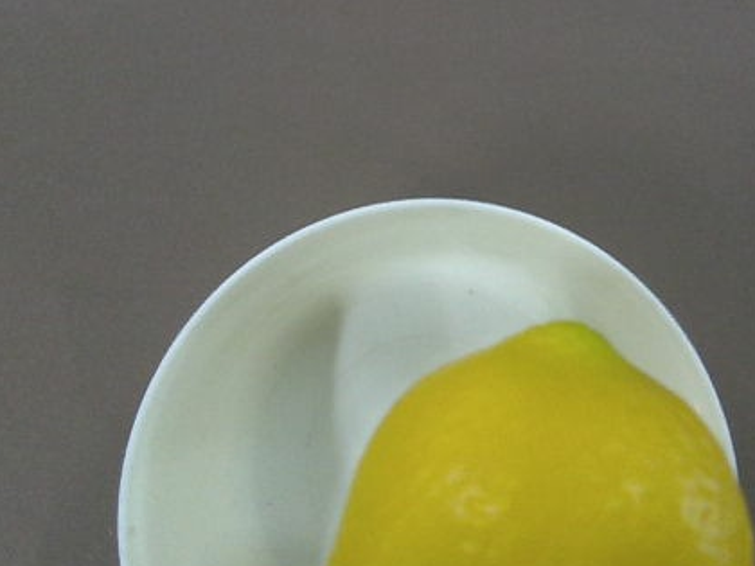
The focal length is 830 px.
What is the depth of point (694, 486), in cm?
16.9
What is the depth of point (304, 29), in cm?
22.6
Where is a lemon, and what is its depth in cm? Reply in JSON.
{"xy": [540, 464], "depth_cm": 16.0}
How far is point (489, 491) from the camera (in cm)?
15.7
